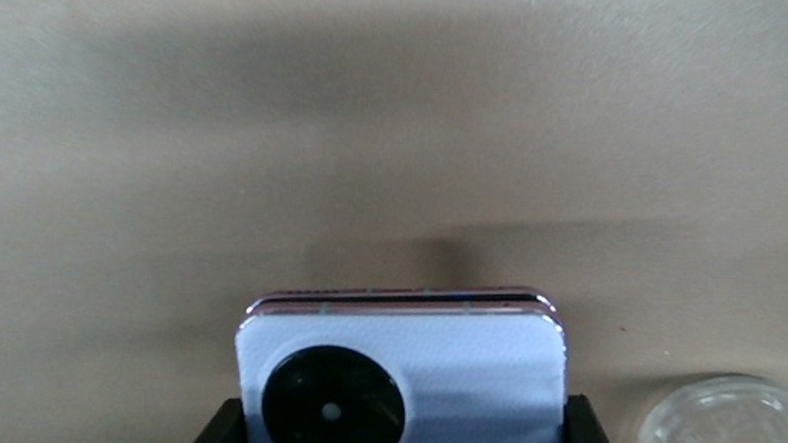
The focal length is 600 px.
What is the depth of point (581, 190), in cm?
17.9
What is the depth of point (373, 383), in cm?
12.5
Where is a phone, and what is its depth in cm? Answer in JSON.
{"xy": [403, 410], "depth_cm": 12.6}
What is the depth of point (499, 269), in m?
0.187
